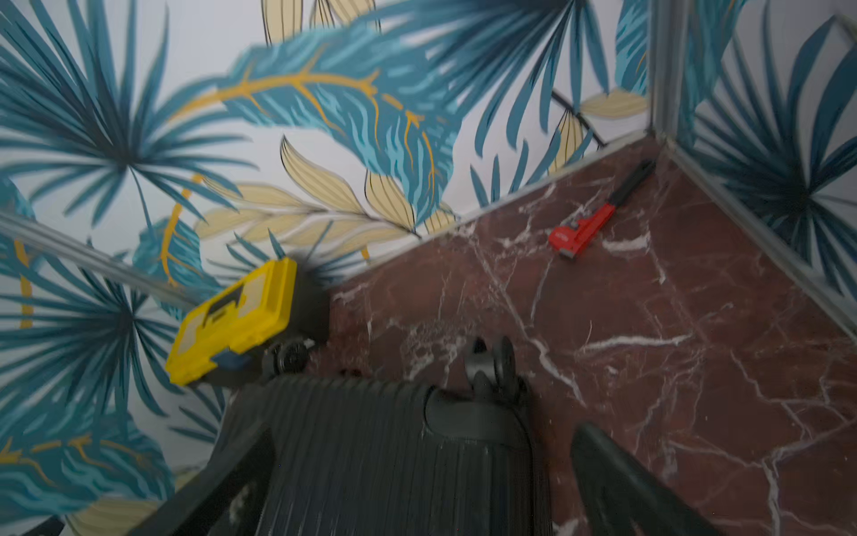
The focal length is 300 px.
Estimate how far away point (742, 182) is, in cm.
44.2
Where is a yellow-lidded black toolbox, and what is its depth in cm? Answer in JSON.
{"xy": [272, 309], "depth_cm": 61.0}
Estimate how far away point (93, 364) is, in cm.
66.0
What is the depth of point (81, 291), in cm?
68.1
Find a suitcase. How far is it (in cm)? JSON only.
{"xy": [355, 456], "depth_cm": 28.7}
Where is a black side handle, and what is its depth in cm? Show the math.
Pixel: (644, 170)
Endpoints: (612, 204), (653, 160)
Apparent size = sqrt((653 - 612)^2 + (204 - 160)^2) = 60 px
True size ≈ 10.1 cm
Distance = focal length * true size / apparent size = 300 * 10.1 / 60 = 50.5 cm
